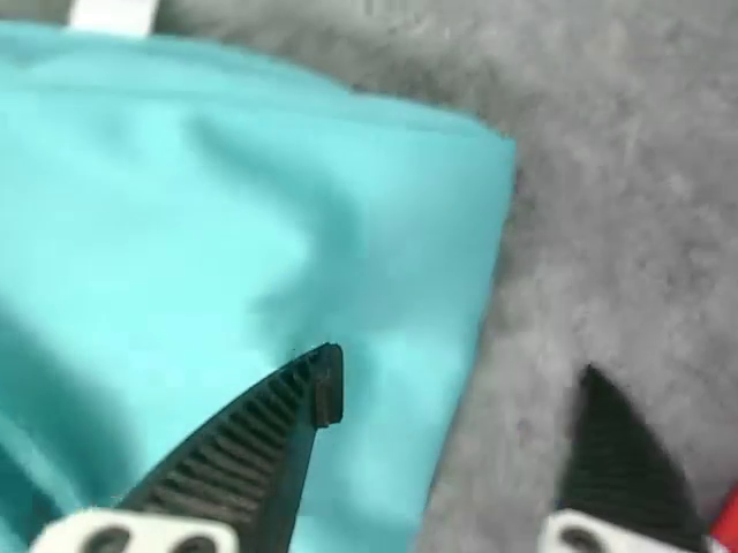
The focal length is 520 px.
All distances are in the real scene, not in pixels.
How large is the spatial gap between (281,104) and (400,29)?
0.098 ft

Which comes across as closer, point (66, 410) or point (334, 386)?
point (334, 386)

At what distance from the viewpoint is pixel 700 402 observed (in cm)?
15.9

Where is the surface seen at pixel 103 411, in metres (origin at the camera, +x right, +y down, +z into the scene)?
(-0.079, 0.039, 0.150)

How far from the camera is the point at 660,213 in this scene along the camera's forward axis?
12.9cm

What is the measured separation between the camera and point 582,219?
0.427 feet

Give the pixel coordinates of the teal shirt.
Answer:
[231,209]

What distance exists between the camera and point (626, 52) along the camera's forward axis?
4.39 inches

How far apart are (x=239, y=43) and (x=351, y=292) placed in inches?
2.45

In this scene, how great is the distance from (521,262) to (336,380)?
0.06 meters

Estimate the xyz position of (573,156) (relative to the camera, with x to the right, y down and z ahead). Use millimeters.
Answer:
(46, -28, 123)

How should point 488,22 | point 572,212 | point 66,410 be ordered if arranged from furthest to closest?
point 66,410
point 572,212
point 488,22

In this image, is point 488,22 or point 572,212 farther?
point 572,212

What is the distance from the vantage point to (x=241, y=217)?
0.408 ft

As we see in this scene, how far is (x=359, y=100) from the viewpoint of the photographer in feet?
0.38

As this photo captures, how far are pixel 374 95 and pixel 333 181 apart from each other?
2.1 cm

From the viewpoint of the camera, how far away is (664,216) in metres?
0.13

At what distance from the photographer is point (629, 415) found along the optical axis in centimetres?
9.6
